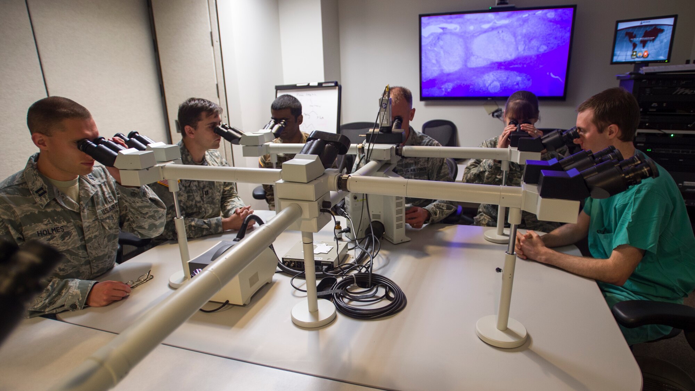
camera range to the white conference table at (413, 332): 4.1 ft
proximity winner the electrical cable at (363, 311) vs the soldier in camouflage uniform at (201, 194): the electrical cable
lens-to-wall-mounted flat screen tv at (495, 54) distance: 12.4 ft
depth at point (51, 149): 5.1 ft
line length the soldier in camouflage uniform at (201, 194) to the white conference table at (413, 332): 4.2 ft
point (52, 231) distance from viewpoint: 5.0 ft
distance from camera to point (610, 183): 3.3 ft
